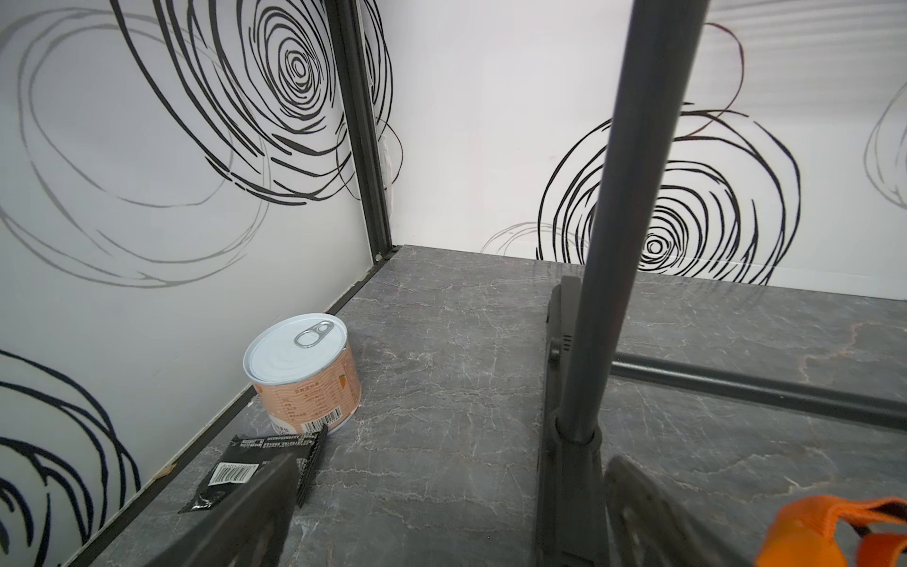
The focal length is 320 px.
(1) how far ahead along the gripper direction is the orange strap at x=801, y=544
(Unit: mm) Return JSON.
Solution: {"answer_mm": 8}
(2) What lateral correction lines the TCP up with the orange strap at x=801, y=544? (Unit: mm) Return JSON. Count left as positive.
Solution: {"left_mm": -144}
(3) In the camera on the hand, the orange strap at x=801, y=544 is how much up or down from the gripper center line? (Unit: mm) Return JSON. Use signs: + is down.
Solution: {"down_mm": 59}
